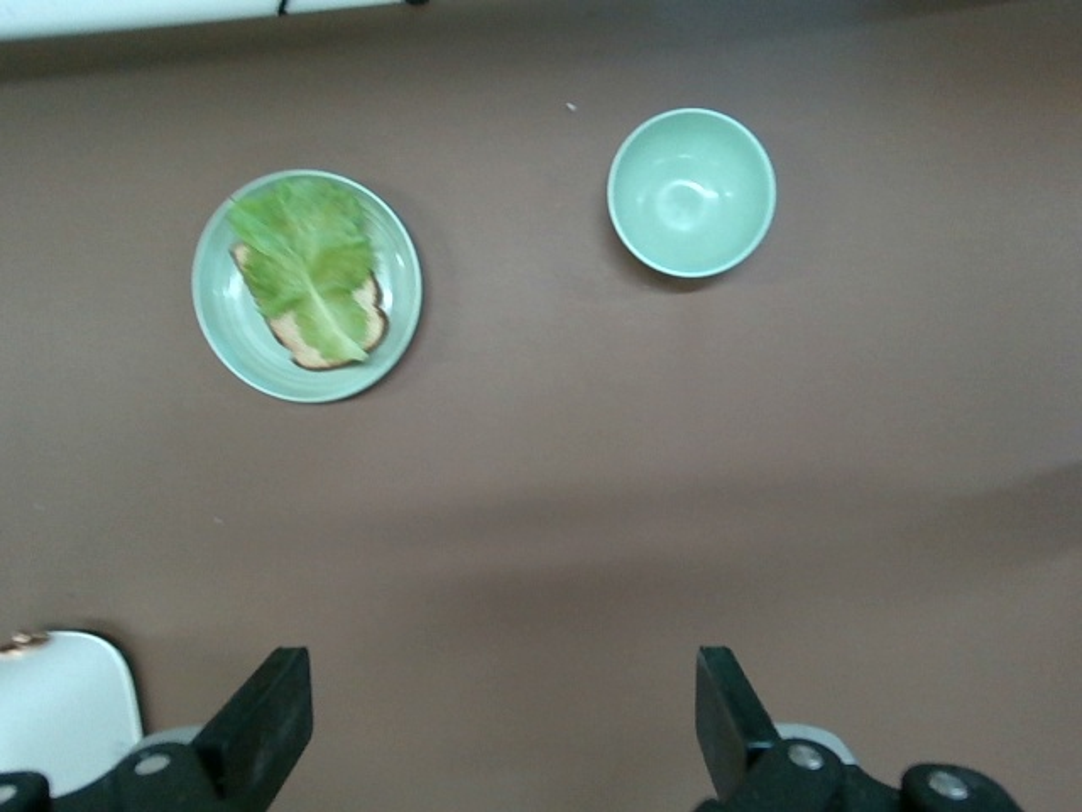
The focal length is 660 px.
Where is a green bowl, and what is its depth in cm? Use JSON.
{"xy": [694, 186], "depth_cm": 56.4}
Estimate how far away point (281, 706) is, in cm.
13.5
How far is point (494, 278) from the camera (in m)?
0.589
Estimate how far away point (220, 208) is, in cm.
56.5
